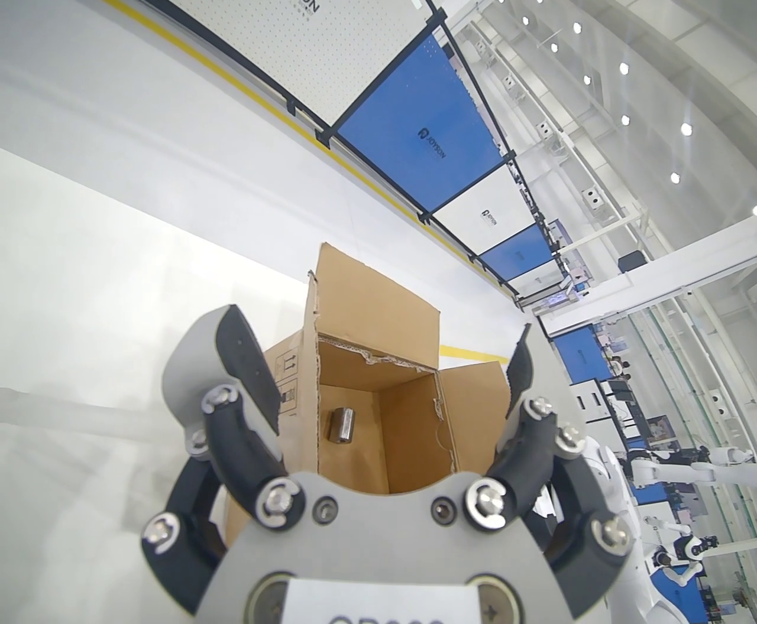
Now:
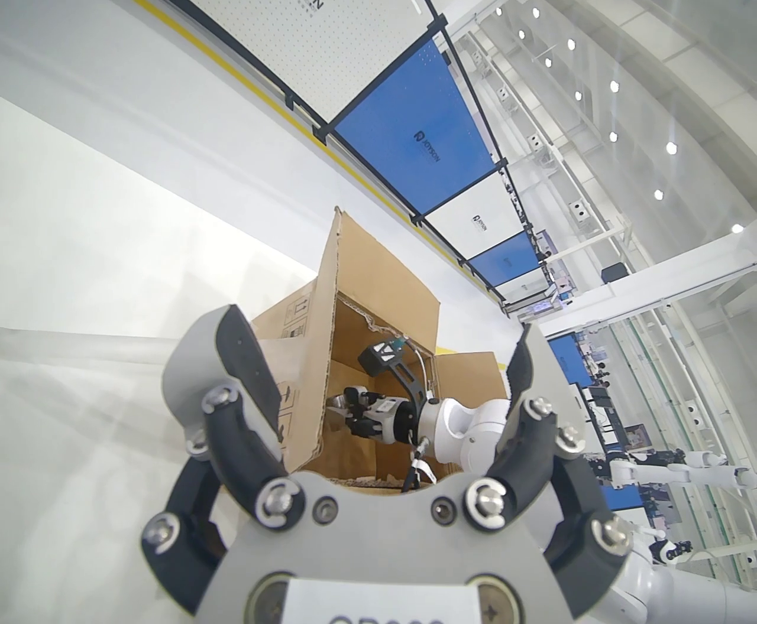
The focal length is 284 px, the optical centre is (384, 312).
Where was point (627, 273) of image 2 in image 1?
[645, 261]
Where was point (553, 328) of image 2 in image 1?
[570, 320]
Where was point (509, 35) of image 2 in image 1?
[513, 22]
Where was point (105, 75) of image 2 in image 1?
[106, 96]
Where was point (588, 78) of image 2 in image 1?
[597, 61]
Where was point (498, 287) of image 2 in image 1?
[511, 281]
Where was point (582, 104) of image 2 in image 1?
[591, 88]
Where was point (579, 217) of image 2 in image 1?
[593, 204]
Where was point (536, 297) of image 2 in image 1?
[551, 290]
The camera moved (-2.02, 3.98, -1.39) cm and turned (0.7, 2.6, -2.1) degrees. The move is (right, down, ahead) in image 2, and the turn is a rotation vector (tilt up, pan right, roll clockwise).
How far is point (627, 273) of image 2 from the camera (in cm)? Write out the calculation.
In image 1: (645, 261)
Lens distortion: too large to triangulate
Depth ≈ 560.7 cm
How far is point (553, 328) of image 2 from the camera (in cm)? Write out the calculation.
In image 1: (570, 320)
Lens distortion: small
Without the rotation = (570, 320) rotated by (-0.7, -2.6, 2.1) degrees = (552, 330)
Shift in y = 330 - 328 = 2 px, too small to triangulate
Depth ≈ 635.3 cm
